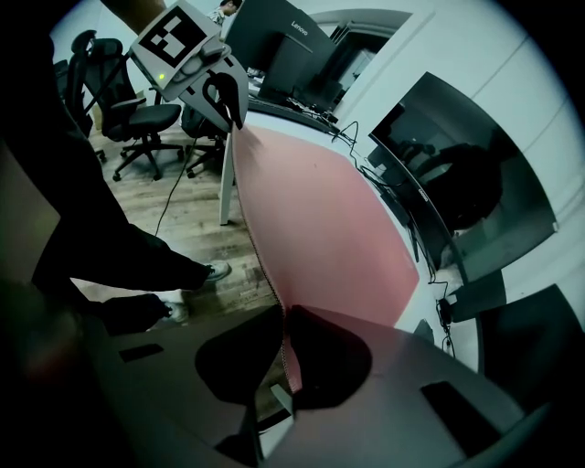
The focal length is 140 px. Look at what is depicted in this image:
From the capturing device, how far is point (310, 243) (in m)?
0.16

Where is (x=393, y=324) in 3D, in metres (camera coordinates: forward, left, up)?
(0.164, -0.161, -0.138)

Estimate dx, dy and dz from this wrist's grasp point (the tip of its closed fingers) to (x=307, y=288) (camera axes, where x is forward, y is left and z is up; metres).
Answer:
(0.030, -0.025, -0.001)

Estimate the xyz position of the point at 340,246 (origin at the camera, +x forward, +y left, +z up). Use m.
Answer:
(0.184, -0.069, -0.014)

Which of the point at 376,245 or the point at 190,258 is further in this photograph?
the point at 190,258

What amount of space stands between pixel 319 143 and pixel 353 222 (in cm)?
30.2

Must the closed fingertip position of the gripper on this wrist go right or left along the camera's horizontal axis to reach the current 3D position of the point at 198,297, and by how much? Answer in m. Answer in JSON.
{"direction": "left", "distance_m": 0.521}

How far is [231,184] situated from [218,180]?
0.56 metres

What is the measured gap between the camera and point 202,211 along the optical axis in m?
0.90

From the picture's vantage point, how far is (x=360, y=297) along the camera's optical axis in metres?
0.16

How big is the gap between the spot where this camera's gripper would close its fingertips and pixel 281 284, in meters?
0.02

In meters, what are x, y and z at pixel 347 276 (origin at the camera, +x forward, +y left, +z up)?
(0.164, -0.073, -0.051)

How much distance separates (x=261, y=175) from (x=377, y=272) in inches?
9.19

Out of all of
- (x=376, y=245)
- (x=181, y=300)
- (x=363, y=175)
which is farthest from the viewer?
(x=181, y=300)

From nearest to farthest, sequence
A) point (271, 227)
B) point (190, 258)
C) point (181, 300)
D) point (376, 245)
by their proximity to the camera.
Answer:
1. point (271, 227)
2. point (376, 245)
3. point (181, 300)
4. point (190, 258)

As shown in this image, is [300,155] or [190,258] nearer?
[300,155]

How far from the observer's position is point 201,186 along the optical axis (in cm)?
98.3

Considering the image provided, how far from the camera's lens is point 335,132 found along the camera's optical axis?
22.52 inches

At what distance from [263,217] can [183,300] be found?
2.745 feet

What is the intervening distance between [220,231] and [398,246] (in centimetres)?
98.3

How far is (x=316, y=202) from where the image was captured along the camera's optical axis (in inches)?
8.26

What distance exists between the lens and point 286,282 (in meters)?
0.13

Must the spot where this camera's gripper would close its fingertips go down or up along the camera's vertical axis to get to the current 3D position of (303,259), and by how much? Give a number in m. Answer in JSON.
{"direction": "up", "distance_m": 0.028}

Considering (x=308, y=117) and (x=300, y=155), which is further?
(x=308, y=117)

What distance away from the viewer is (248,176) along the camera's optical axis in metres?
0.17

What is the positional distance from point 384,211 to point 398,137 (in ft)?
0.98

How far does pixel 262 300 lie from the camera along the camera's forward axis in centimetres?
83.3
